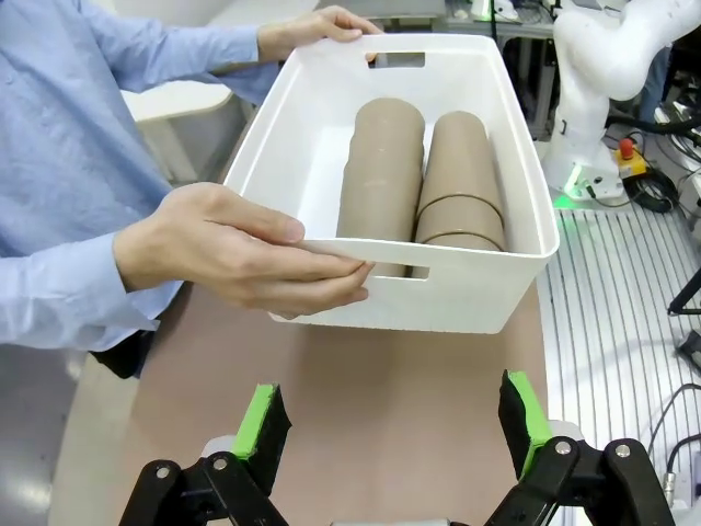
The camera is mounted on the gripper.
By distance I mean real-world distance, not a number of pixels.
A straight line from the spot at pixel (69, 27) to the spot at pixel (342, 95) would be 16.5 inches long.
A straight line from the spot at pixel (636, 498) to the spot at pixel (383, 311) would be 10.7 inches long.
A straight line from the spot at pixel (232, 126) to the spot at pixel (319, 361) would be 93.0 inches long.
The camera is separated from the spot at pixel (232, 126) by 97.9 inches.
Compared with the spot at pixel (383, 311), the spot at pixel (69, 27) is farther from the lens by 2.0 inches.
